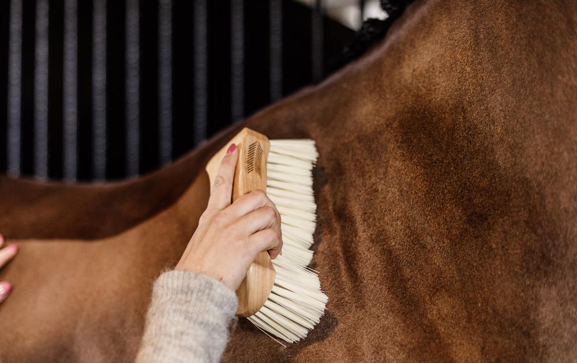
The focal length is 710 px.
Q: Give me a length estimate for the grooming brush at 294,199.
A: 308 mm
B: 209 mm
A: B
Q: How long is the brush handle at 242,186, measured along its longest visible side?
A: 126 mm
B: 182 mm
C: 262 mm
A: B
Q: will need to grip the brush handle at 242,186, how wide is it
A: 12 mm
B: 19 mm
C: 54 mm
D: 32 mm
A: C
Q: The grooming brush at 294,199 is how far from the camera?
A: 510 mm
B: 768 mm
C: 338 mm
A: B
